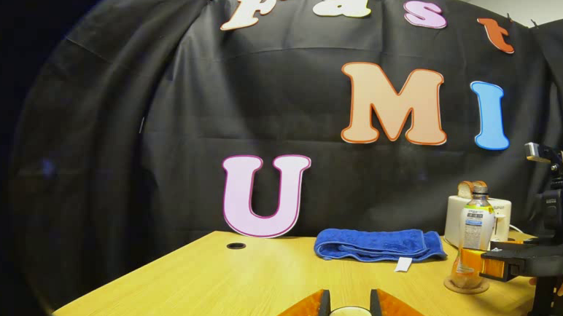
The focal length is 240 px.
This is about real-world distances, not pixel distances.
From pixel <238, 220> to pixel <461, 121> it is 81.5 cm.
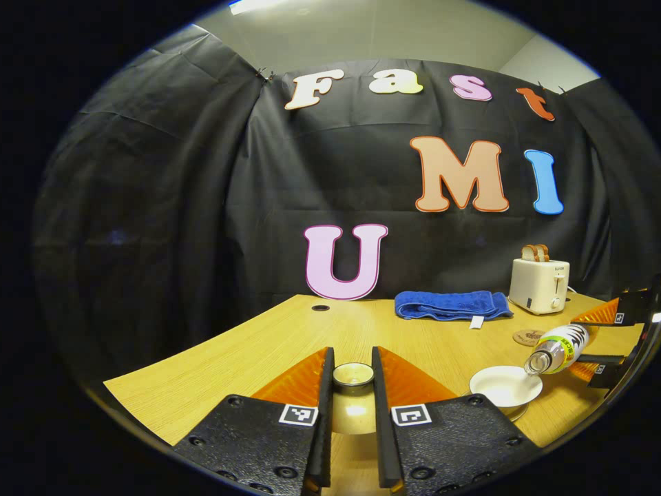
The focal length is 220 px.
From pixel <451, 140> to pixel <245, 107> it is 85.7 cm.
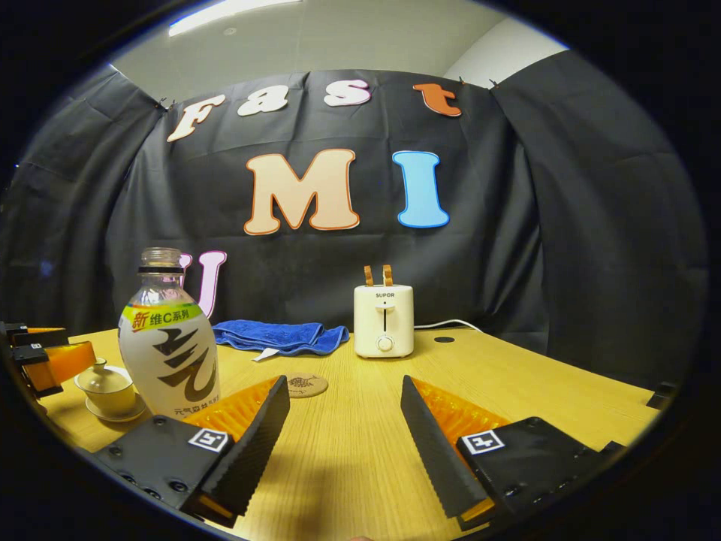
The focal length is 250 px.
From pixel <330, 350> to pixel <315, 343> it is 6.3 cm.
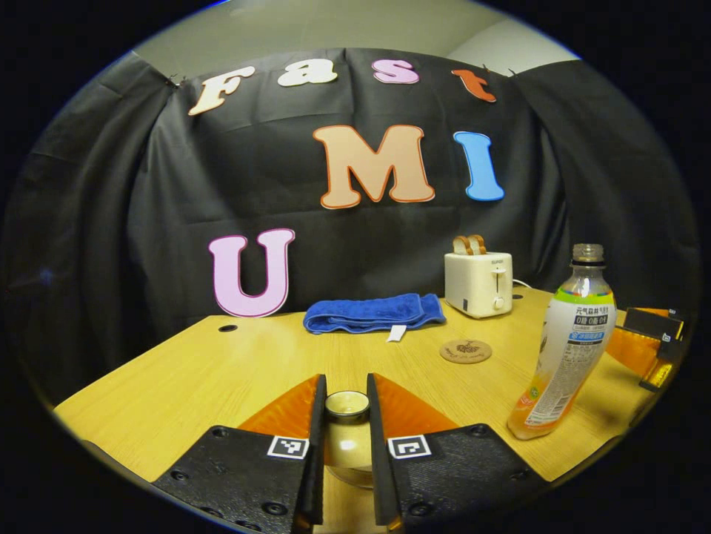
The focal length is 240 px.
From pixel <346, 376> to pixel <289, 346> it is 16.9 cm.
